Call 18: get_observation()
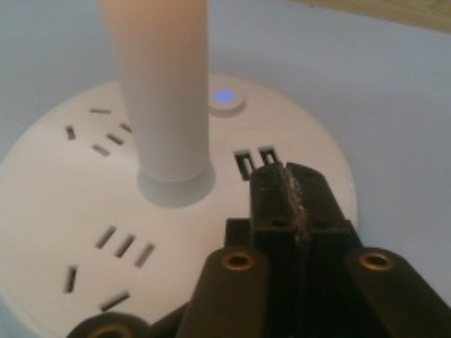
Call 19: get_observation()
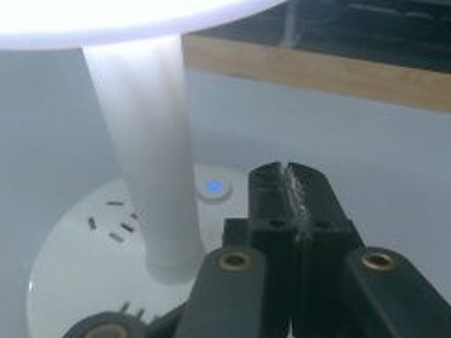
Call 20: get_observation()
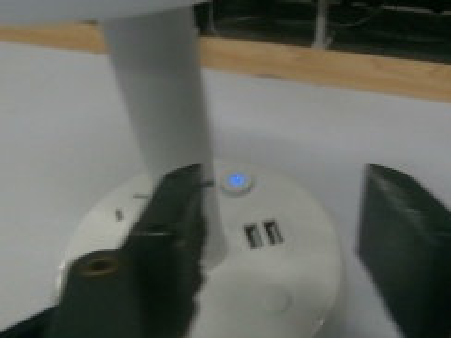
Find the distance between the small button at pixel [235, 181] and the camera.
191 mm

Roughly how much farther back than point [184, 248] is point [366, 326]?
93 mm

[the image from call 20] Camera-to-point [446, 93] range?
327 mm

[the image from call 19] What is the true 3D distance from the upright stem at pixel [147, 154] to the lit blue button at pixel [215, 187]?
82 mm

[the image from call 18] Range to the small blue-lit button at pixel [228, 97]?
153 mm

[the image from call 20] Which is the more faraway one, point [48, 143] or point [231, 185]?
point [48, 143]

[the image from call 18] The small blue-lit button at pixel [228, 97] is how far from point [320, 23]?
135 mm

